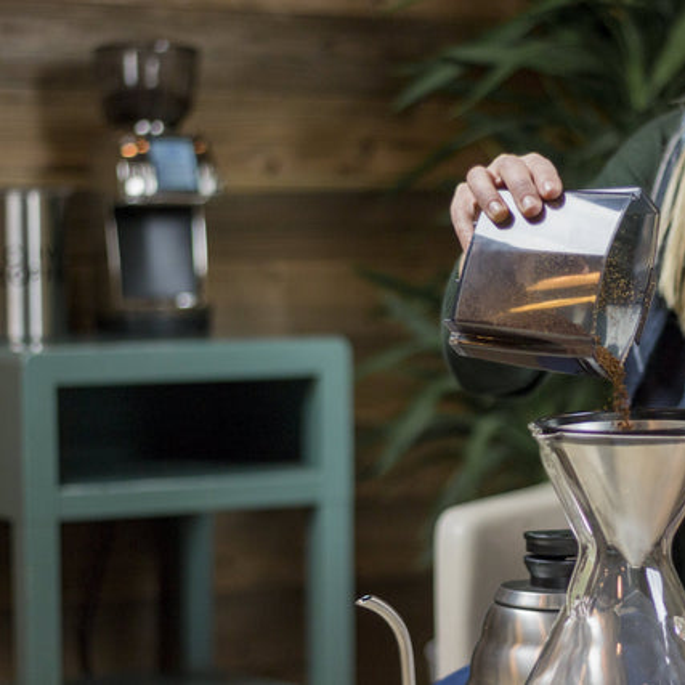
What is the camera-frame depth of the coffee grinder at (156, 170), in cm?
320.6
